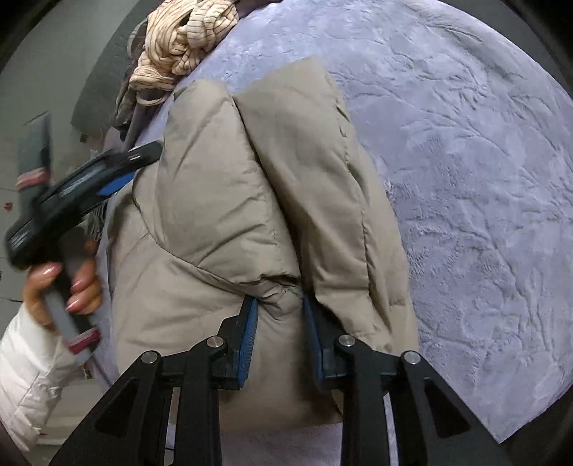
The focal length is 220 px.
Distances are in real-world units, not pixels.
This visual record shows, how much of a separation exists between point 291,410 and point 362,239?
95 millimetres

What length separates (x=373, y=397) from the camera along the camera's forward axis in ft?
0.16

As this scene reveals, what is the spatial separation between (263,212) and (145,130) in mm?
736

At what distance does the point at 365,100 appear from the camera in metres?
0.14

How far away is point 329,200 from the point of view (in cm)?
9.6

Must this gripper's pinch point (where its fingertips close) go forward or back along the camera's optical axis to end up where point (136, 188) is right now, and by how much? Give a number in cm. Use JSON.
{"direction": "forward", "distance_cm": 2.8}

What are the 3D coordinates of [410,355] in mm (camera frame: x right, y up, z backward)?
(48, -40, -65)

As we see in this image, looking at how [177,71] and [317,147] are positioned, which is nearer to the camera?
[317,147]

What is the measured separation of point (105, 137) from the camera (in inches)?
45.16

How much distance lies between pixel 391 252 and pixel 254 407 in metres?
0.11

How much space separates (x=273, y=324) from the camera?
0.364ft

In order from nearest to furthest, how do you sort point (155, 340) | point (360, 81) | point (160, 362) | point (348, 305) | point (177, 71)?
point (160, 362), point (348, 305), point (155, 340), point (360, 81), point (177, 71)

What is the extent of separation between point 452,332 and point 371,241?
0.272 ft

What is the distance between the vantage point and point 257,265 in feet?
0.35

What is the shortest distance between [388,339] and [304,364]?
0.04 meters

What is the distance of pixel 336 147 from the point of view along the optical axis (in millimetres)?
93

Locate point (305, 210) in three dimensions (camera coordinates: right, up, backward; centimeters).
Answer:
(1.1, 1.7, -9.9)

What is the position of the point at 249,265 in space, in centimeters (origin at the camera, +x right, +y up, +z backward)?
(-1.5, -0.9, -10.6)

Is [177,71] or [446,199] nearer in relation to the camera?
[446,199]

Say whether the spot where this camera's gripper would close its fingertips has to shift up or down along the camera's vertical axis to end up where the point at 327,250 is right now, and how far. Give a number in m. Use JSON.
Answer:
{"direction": "up", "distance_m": 0.035}

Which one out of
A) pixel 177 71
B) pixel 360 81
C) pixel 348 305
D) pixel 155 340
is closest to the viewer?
pixel 348 305

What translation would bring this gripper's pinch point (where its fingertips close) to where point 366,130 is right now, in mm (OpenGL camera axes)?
(63, 125, -14)

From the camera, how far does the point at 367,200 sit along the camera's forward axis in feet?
0.32

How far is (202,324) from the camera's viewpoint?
0.12 meters

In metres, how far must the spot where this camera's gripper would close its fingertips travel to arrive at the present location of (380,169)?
0.11

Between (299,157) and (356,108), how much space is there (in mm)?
102
